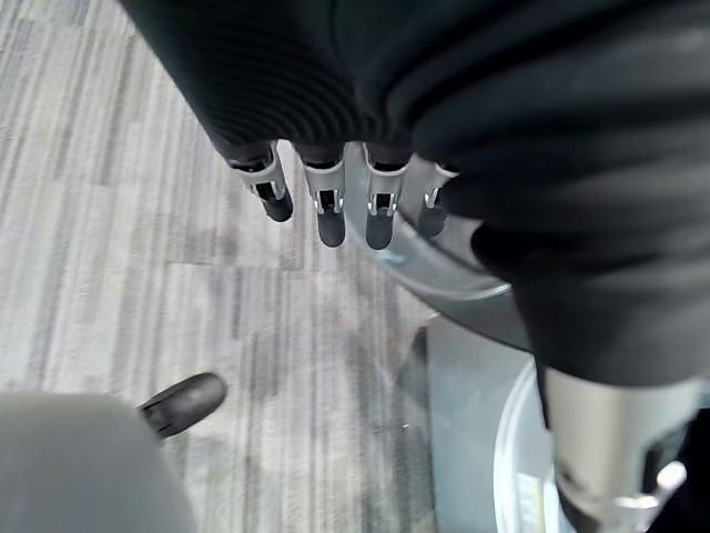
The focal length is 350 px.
How far away from the viewer does the surface at x=121, y=277 sit (inches)? 19.5
How far away from the viewer does the surface at x=105, y=72 sit (inches)? 22.5
How far away from the viewer does the surface at x=34, y=309 sit (inches)? 17.9
How far away from the viewer does the surface at x=260, y=288 sit (inches)? 21.5
How far away from the viewer does the surface at x=520, y=224 sit (inches)? 2.4
How far away from the viewer does the surface at x=108, y=161 sit (inches)? 21.0
